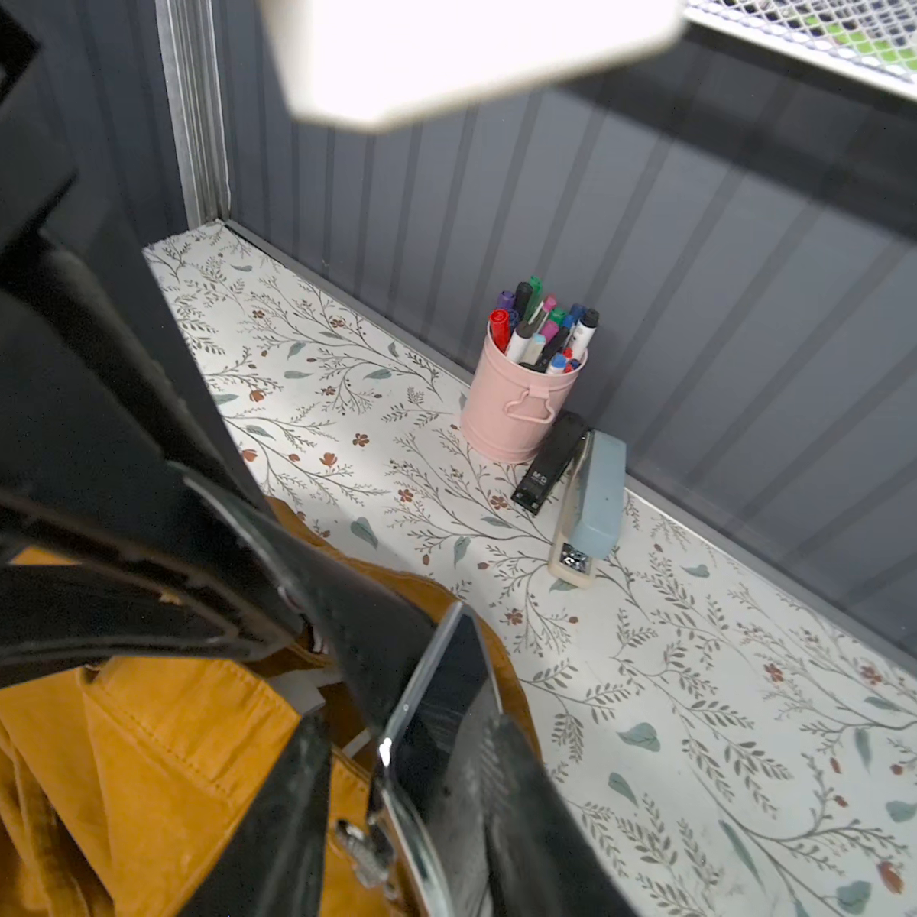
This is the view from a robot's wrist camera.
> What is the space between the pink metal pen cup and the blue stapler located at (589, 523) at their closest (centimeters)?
4 centimeters
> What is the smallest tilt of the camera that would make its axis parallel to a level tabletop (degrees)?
48°
